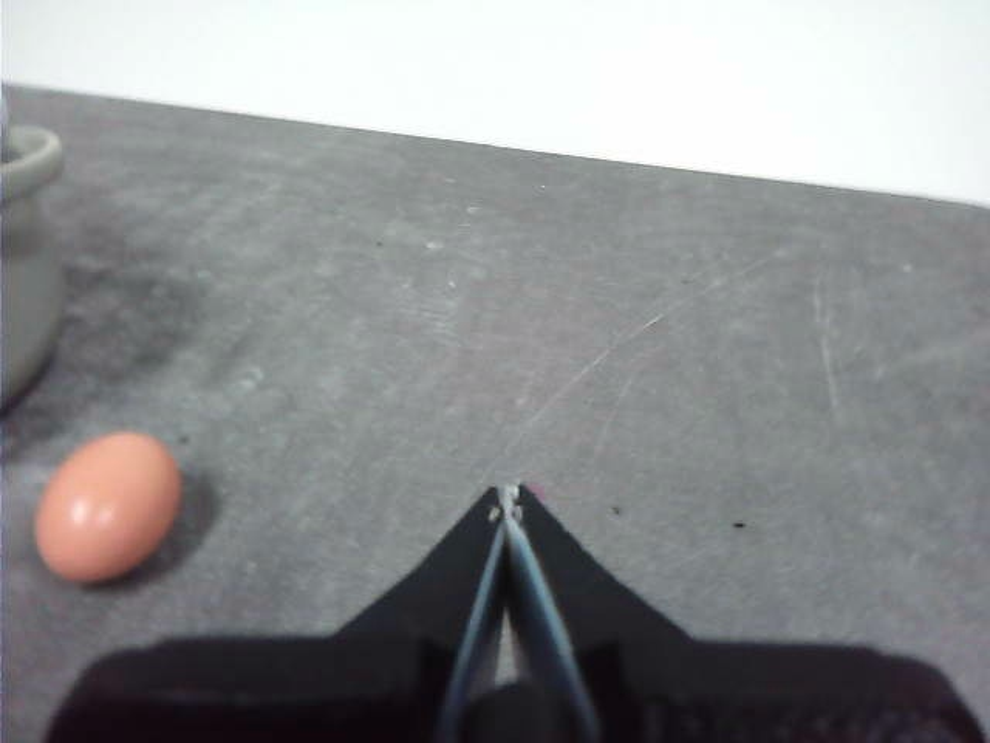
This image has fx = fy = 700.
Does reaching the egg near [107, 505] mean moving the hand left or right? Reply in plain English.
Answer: Left, I think.
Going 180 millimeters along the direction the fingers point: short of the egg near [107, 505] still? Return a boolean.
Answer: False
